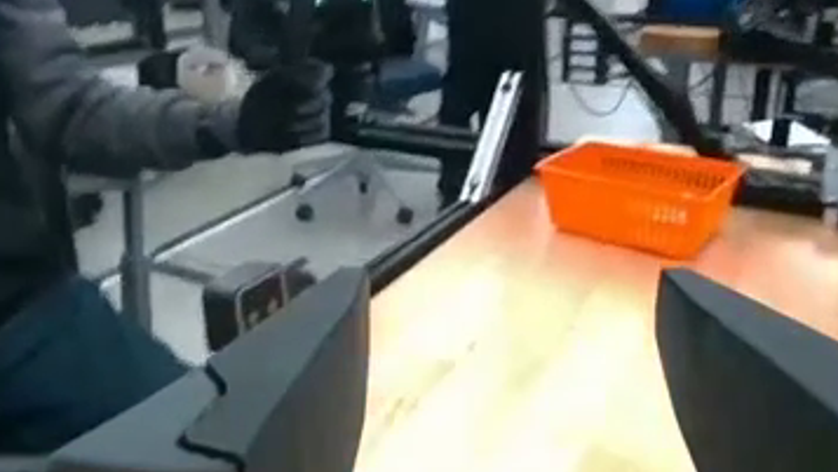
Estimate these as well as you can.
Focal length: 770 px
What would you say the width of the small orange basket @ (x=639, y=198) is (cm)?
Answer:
approx. 15.2 cm
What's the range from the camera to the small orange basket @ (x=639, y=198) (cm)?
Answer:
approx. 61.8 cm
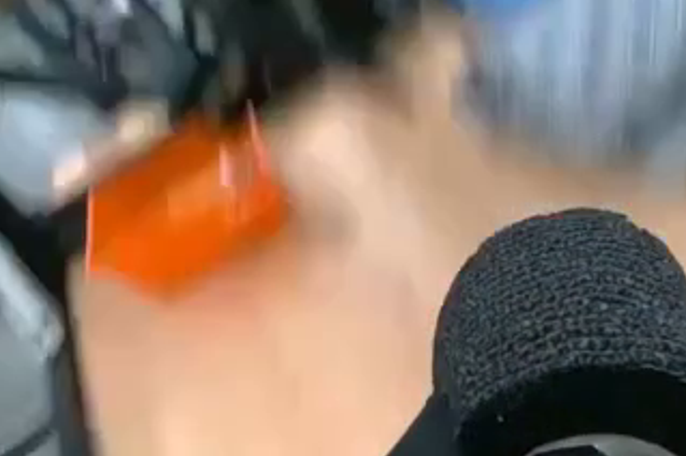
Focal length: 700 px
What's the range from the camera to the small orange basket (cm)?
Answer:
approx. 57.8 cm
